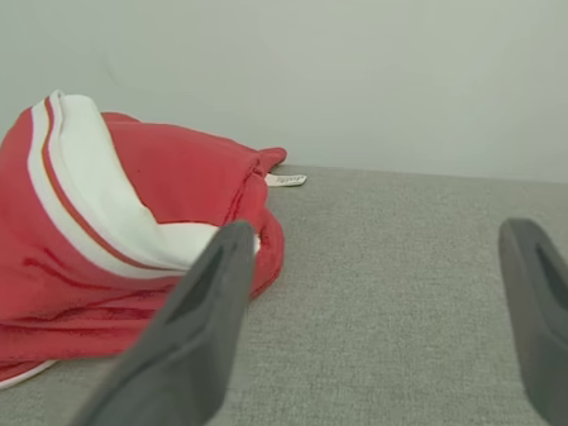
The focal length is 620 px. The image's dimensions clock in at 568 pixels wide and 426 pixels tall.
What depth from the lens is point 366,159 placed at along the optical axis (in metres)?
0.67

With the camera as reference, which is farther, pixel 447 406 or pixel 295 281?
pixel 295 281

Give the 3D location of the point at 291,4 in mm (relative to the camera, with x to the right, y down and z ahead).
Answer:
(10, -209, 621)

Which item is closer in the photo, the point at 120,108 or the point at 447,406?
the point at 447,406

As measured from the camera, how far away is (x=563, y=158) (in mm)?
633

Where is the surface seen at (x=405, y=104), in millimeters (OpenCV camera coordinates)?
(130, -115, 639)

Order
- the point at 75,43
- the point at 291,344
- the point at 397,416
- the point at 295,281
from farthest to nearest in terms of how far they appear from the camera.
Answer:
the point at 75,43 → the point at 295,281 → the point at 291,344 → the point at 397,416

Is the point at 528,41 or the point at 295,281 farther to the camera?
the point at 528,41

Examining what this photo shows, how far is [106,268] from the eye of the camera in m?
0.27

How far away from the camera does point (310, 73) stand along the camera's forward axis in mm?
645

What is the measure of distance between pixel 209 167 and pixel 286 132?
1.127 feet

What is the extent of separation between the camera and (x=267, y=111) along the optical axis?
0.67 metres

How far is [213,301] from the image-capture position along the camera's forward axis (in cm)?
8.9

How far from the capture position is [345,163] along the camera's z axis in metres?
0.68

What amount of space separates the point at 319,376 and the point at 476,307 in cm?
9.5

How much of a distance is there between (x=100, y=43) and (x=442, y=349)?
52.6cm

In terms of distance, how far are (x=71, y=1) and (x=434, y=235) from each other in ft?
1.56

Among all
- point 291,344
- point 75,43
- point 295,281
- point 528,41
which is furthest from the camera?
point 75,43

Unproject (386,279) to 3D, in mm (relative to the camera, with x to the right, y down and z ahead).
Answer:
(58, 38, 338)

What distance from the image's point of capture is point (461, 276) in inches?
13.37

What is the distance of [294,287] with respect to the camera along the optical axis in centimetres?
33.6

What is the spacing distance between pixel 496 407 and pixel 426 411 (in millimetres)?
30

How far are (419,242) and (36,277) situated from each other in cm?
21.5
